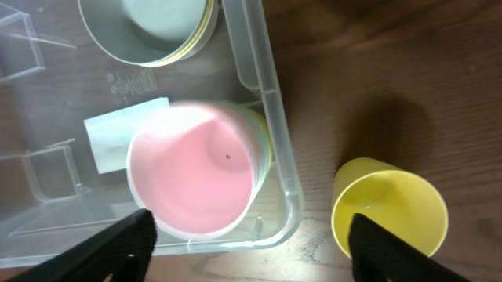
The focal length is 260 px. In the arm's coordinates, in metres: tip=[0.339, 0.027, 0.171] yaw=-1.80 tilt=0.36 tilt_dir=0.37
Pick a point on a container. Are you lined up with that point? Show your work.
Container: pixel (63, 200)
Spot straight below the gripper: (284, 149)
Gap right in the image ≈ -0.307 m
Gap up in the image ≈ -0.085 m
Image right, in the arm's axes = (cos(yaw), sin(yaw)) = (cos(-1.80), sin(-1.80)) = (-0.227, -0.974)
Image up, in the arm's axes = (-sin(yaw), cos(yaw)) = (0.974, -0.227)
Move = gap right × image right + gap up × image up = -0.307 × (-0.227, -0.974) + (-0.085) × (0.974, -0.227) = (-0.013, 0.318) m
Target = tip + move = (0.339, 0.027) + (-0.013, 0.318) = (0.326, 0.345) m
Distance to move = √((-0.013)² + 0.318²) = 0.318 m
Lined up (within 0.02 m)? 0.318 ≥ 0.02, so no
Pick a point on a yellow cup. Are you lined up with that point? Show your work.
Yellow cup: pixel (380, 191)
Spot straight below the gripper: (284, 149)
Gap right in the image ≈ 0.097 m
Gap up in the image ≈ -0.038 m
Image right, in the arm's axes = (cos(yaw), sin(yaw)) = (cos(-1.80), sin(-1.80)) = (-0.227, -0.974)
Image up, in the arm's axes = (-sin(yaw), cos(yaw)) = (0.974, -0.227)
Move = gap right × image right + gap up × image up = 0.097 × (-0.227, -0.974) + (-0.038) × (0.974, -0.227) = (-0.059, -0.086) m
Target = tip + move = (0.339, 0.027) + (-0.059, -0.086) = (0.280, -0.059) m
Distance to move = √((-0.059)² + (-0.086)²) = 0.104 m
Lined up (within 0.02 m)? 0.104 ≥ 0.02, so no
